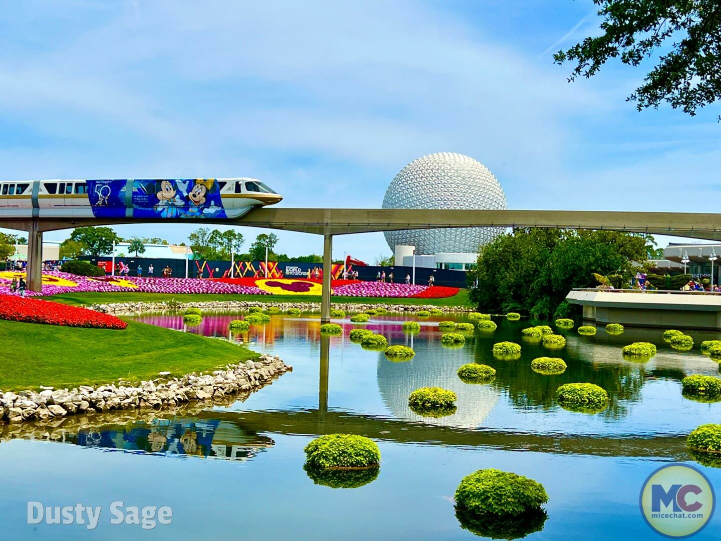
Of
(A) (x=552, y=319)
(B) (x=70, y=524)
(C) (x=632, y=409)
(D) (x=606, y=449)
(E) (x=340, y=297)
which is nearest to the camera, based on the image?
(B) (x=70, y=524)

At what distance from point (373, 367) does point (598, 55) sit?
14.5m

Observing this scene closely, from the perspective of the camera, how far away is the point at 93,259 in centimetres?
7788

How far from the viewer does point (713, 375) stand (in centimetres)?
2278

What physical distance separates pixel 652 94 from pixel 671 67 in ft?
1.67

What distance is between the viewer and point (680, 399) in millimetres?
18703

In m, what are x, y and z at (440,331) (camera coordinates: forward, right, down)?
(38.94, 4.39, 3.37)

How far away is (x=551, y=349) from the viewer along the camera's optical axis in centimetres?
3098

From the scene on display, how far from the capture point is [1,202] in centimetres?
4688

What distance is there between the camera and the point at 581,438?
13875 millimetres

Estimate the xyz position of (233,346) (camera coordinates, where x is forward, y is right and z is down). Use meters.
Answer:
(24.22, -4.36, 2.59)

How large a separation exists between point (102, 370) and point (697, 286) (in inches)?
1852

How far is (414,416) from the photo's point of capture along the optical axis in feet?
52.1

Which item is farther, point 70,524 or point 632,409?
point 632,409

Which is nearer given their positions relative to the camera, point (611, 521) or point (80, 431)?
point (611, 521)

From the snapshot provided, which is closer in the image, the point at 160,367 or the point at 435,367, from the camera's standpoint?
the point at 160,367

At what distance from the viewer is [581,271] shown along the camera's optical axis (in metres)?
53.8

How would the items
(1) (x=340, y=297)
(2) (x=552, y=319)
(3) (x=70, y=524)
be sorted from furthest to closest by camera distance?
(1) (x=340, y=297), (2) (x=552, y=319), (3) (x=70, y=524)

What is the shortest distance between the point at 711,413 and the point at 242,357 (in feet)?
43.1

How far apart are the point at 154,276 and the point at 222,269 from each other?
7049mm

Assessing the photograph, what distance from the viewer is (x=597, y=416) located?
53.1ft

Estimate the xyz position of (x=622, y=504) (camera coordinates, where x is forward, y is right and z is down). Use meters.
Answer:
(10.08, 3.72, 3.32)

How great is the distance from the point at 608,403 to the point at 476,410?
3.75 meters
